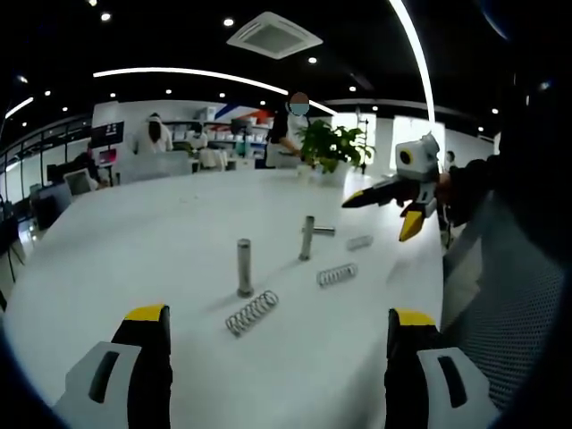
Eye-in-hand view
- How far does the point at (x=321, y=370) sit from the point at (x=228, y=113)?
A. 564.4 centimetres B. 310.2 centimetres
- A
- Range to the point at (x=243, y=184)?
A. 76.5 centimetres B. 164.3 centimetres C. 35.6 centimetres
- A
- Between the point at (x=335, y=113) and the point at (x=312, y=130), which is nearer the lens?
A. the point at (x=335, y=113) B. the point at (x=312, y=130)
- B
- Depth estimate for the point at (x=202, y=301), please.
A. 163.6 centimetres B. 75.2 centimetres C. 15.9 centimetres D. 34.6 centimetres
- C
